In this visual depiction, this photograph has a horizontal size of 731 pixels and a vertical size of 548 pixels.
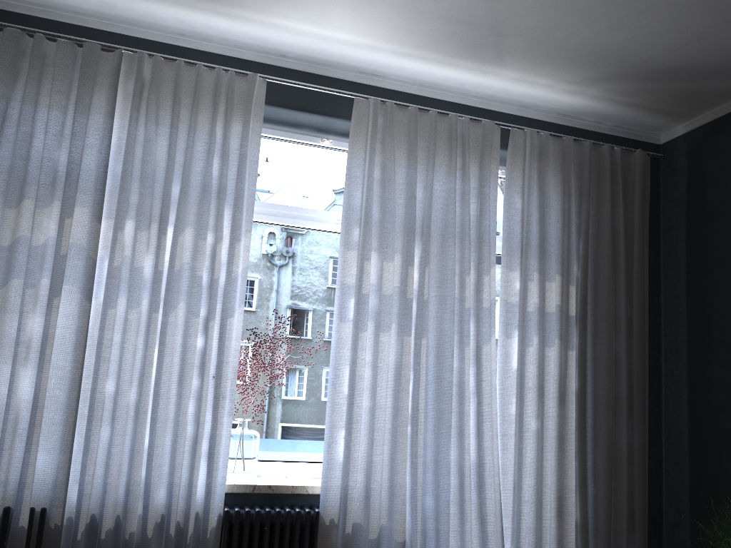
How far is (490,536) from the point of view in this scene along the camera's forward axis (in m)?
3.04

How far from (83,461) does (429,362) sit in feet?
5.30

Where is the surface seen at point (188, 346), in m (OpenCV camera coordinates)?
(-0.78, 0.27, 2.79)

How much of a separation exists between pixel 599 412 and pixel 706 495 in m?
0.71

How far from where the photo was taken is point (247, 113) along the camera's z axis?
3.00m

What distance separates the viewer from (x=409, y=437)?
10.1 feet

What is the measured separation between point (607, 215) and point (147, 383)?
2.56 meters

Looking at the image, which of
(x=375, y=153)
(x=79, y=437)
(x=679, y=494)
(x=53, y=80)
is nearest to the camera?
(x=79, y=437)

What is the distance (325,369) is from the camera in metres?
3.39

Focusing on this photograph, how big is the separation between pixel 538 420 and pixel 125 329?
207 centimetres

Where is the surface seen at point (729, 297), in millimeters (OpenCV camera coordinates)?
(1937, 70, 3365)

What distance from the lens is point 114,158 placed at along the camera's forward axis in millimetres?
2844

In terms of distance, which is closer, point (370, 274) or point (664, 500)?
point (370, 274)

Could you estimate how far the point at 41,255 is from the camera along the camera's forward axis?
2.72 metres

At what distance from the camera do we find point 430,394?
3.13 m

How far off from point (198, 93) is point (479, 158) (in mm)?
1478

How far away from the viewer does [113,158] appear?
2842 mm

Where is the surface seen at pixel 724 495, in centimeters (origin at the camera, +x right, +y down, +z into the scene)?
(185, 109, 326)

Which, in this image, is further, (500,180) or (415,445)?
(500,180)

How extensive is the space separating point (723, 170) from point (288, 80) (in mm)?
2419

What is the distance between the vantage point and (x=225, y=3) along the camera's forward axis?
9.45 ft

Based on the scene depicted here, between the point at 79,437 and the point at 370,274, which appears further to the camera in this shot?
the point at 370,274

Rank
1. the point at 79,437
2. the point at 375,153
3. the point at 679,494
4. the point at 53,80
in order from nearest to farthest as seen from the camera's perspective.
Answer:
the point at 79,437 → the point at 53,80 → the point at 375,153 → the point at 679,494
